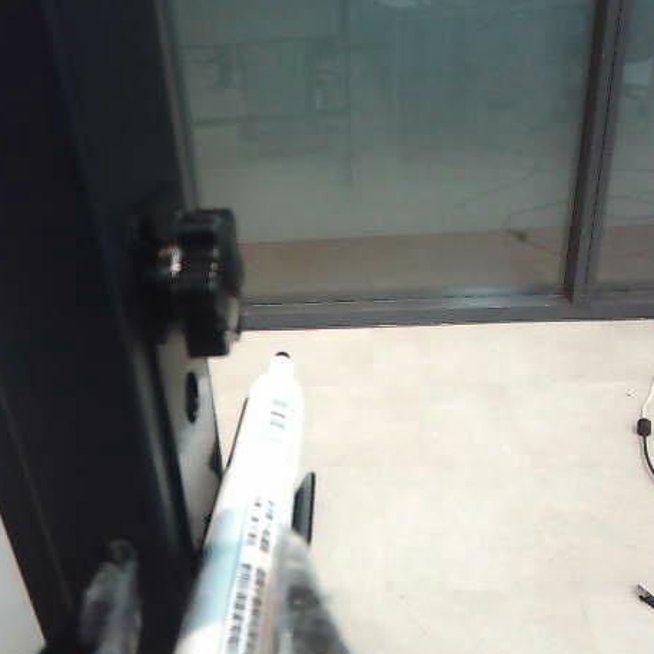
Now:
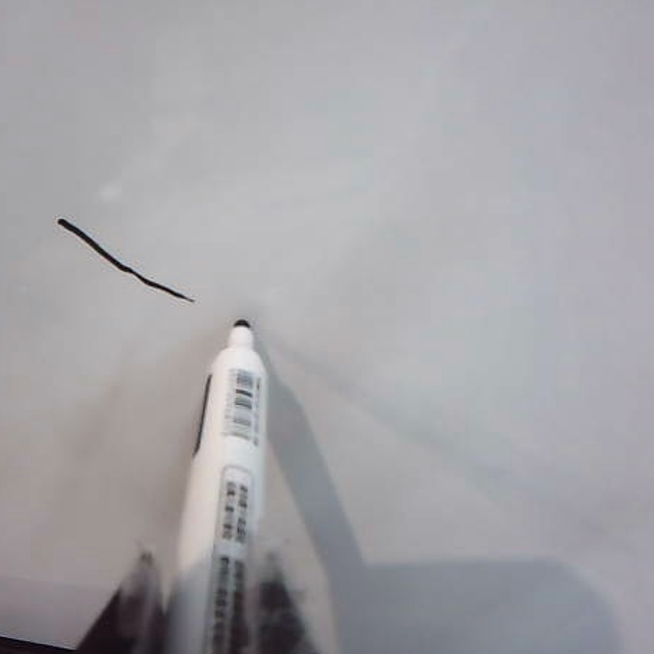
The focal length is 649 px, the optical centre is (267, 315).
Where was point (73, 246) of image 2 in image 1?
out of view
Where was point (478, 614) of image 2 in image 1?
out of view
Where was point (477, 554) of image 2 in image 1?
out of view
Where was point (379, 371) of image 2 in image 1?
out of view
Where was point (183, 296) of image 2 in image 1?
out of view
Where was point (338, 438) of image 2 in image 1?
out of view
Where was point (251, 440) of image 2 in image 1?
moved
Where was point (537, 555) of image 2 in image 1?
out of view
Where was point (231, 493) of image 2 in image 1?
moved
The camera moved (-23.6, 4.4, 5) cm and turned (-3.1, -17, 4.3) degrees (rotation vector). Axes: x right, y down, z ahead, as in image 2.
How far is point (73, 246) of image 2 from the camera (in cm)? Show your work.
Match in image 1: out of view, so can't triangulate
Estimated depth ≈ 18.9 cm
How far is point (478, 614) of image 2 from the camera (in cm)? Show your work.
Match in image 1: out of view, so can't triangulate
Estimated depth ≈ 20.8 cm
